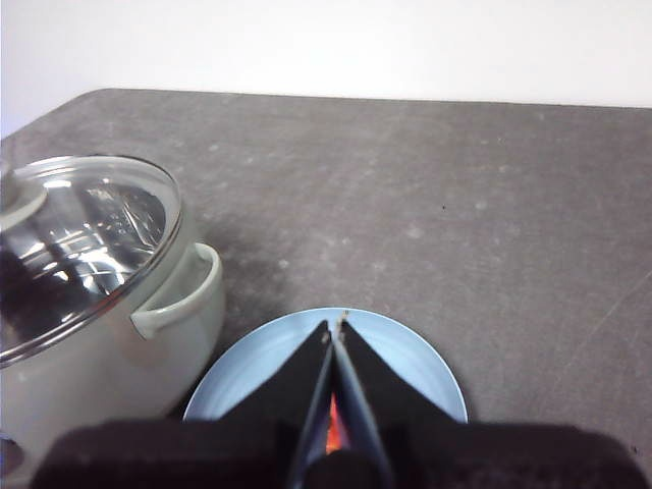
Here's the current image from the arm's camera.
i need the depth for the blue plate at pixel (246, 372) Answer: 38 cm.
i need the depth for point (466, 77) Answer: 72 cm.
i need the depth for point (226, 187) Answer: 61 cm.
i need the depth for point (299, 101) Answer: 81 cm.
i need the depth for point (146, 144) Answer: 75 cm.
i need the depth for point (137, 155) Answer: 72 cm.
